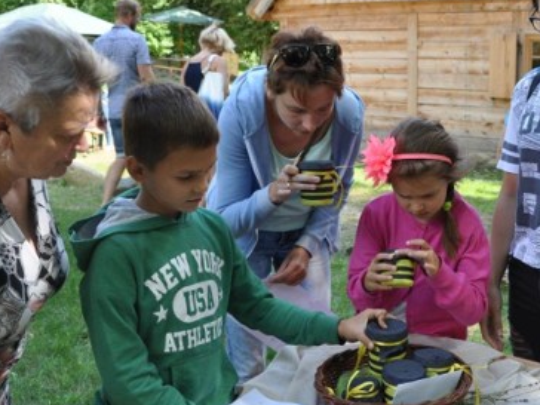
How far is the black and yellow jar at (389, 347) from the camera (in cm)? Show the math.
Endpoints: (376, 320), (376, 372)
True size ≈ 12.7 cm
Apparent size = 372 - 320 = 52 px
Focal length ≈ 750 px
Distance from the camera = focal length × true size / apparent size = 750 × 12.7 / 52 = 183.2 cm
